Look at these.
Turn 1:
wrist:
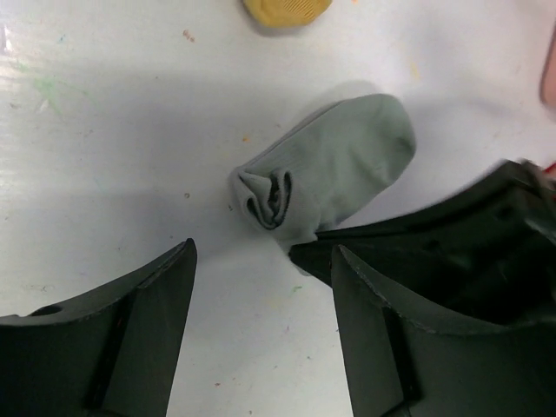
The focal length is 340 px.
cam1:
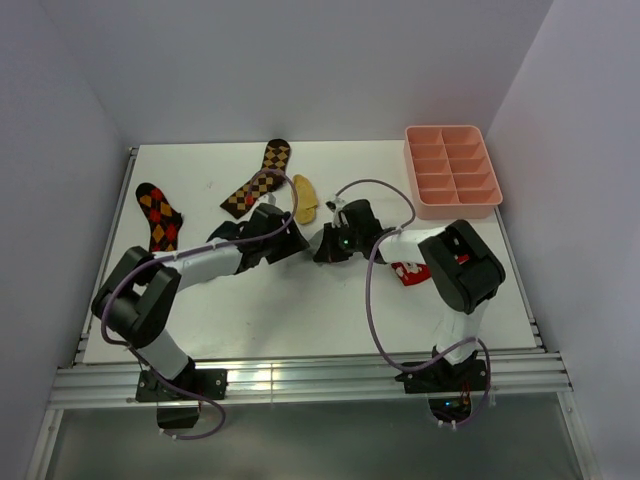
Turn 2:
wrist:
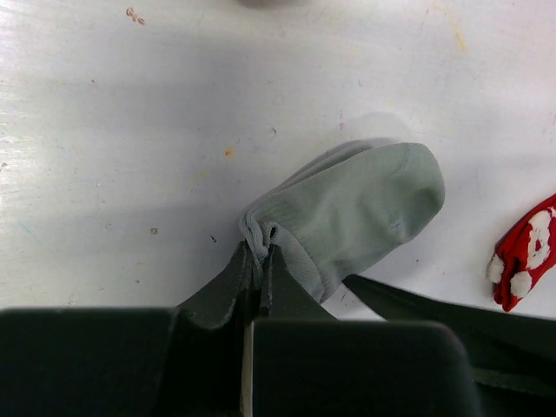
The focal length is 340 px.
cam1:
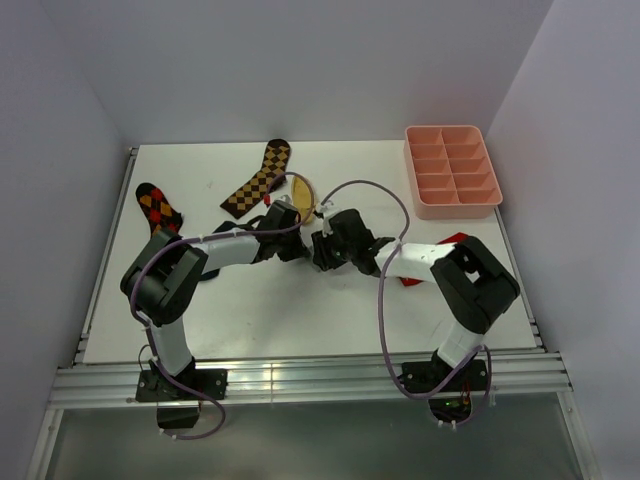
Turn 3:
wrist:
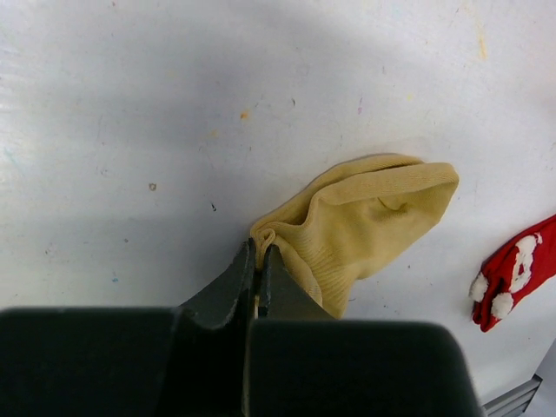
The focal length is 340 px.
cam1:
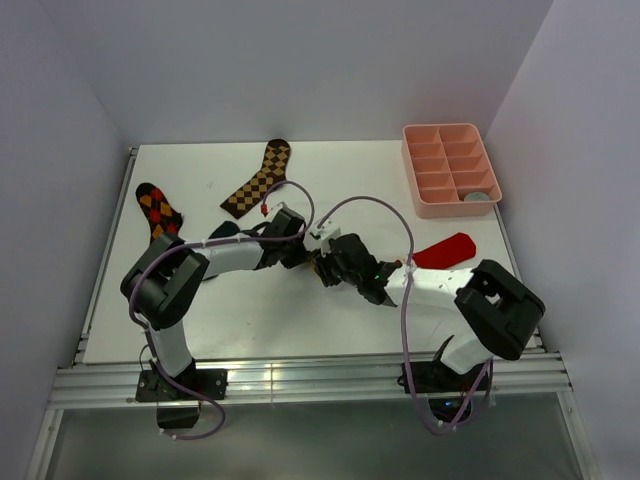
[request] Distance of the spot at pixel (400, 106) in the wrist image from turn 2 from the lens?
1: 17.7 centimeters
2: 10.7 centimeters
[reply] 1
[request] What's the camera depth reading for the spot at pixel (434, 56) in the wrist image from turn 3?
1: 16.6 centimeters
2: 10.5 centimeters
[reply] 1
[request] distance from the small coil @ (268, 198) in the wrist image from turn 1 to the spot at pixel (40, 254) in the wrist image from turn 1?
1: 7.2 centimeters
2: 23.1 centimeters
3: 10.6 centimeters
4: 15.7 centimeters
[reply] 3
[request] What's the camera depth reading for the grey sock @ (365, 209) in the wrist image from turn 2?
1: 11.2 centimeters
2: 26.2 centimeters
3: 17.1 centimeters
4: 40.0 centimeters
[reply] 3
